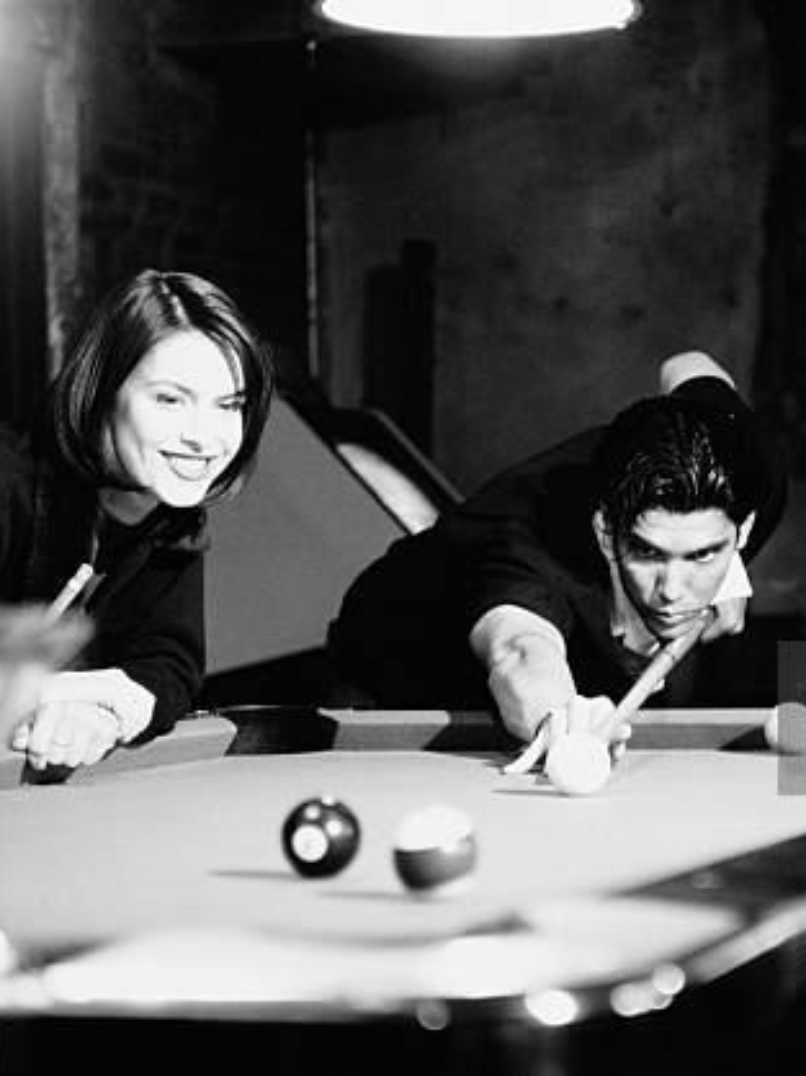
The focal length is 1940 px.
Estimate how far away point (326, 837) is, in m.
1.36
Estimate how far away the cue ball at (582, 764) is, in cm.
186.1
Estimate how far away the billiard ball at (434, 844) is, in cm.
129.1
